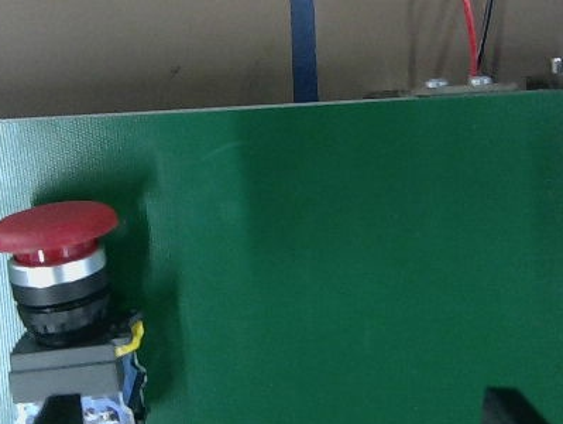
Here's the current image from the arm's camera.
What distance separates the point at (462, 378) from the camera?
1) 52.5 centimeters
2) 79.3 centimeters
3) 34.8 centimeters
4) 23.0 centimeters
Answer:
4
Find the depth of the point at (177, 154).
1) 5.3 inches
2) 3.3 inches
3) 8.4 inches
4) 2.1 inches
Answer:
3
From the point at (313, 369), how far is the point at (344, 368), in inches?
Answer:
0.4 inches.
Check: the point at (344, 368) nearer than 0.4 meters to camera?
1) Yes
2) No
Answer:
1
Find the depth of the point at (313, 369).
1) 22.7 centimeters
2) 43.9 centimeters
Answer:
1
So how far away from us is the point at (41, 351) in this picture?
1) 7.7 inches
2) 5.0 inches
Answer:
1
